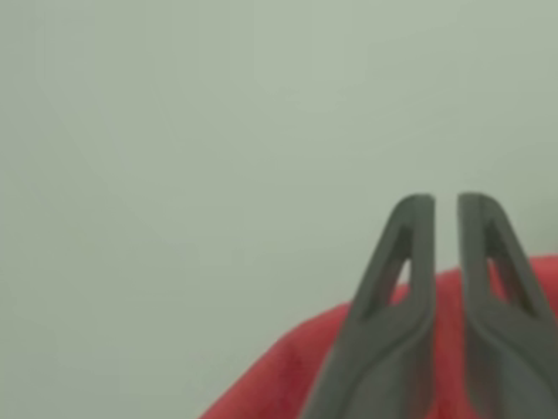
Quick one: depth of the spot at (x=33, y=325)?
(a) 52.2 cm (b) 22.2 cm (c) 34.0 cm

a

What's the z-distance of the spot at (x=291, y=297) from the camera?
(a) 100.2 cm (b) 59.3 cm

b

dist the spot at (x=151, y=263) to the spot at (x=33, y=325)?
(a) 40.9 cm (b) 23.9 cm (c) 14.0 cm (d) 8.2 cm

d

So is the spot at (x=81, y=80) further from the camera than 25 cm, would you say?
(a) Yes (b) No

a

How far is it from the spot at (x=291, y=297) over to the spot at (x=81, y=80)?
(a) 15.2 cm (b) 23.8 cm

b

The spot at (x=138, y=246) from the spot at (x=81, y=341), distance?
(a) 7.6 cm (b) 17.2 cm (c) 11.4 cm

a

